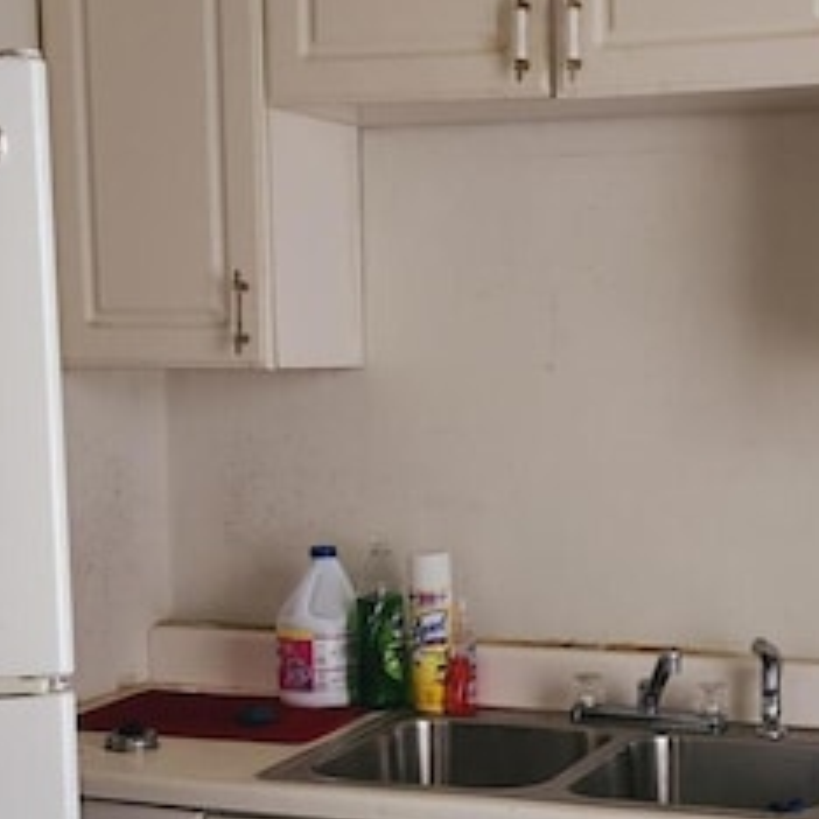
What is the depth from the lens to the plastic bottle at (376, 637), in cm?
293.8
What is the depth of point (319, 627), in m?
2.91
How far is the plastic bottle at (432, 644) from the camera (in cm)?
288.9
